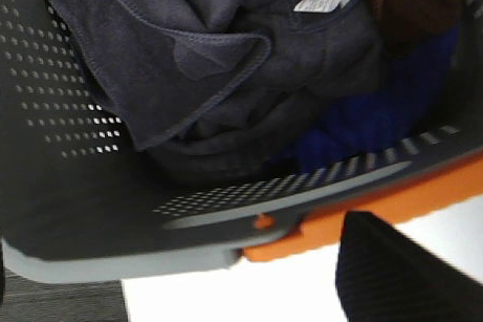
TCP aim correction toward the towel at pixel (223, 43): right: 33 millimetres and up: 8 millimetres
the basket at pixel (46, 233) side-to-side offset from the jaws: left: 58 millimetres
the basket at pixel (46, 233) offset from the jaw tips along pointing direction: 114 millimetres
